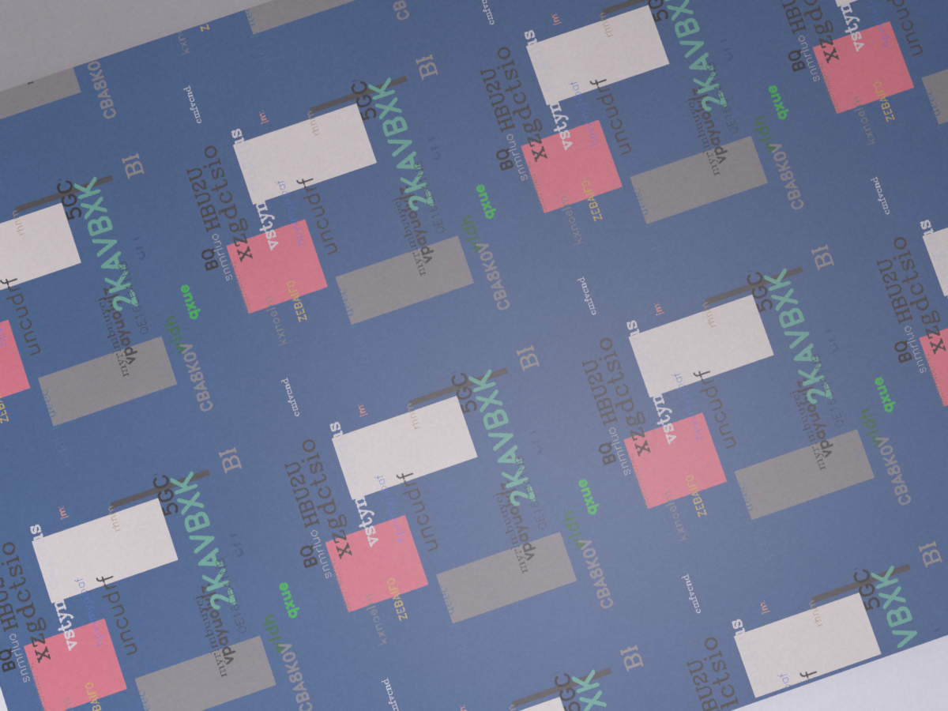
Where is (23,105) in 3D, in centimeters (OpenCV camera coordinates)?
(-9.2, -5.1, 33.4)

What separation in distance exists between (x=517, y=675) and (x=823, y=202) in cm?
11.4

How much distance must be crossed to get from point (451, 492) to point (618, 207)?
0.067 m

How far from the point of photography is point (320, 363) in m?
0.330

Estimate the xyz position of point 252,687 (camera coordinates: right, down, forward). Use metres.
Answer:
(-0.044, 0.066, 0.324)

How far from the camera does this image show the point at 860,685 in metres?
0.357

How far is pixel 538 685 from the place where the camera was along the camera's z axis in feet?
1.064

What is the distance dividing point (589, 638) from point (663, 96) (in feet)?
0.365

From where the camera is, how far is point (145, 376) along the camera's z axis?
12.97 inches

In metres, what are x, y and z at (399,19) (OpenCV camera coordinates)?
(-0.015, -0.069, 0.335)

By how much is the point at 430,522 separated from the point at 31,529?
0.080 meters

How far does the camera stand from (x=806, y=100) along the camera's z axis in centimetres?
33.4

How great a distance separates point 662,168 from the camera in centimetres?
33.3

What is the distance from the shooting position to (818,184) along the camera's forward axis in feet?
1.091

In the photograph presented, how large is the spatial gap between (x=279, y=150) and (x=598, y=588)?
11.0cm

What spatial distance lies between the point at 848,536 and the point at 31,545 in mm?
164

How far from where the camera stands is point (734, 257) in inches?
13.04

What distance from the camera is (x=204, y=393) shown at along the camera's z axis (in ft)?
1.080
